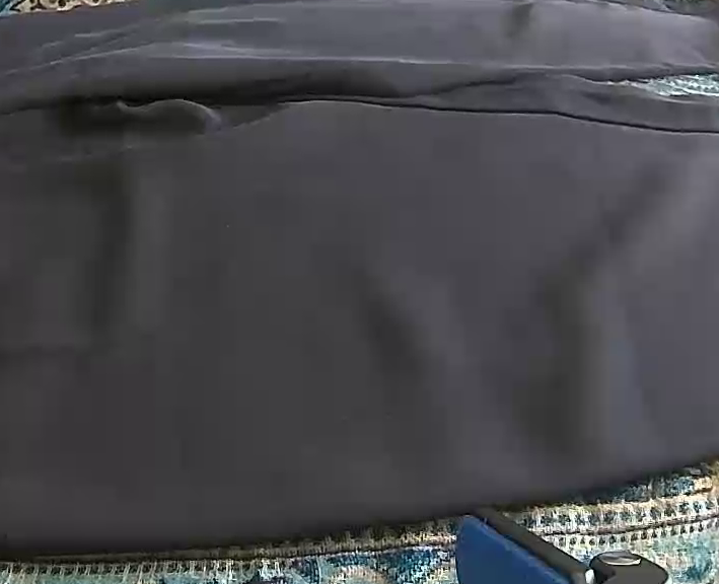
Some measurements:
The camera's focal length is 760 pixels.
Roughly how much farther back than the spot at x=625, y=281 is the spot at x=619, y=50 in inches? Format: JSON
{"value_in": 7.4}
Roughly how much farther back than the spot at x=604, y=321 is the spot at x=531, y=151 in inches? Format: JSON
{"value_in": 2.6}
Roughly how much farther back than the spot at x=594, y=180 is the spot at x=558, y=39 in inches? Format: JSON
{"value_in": 5.7}
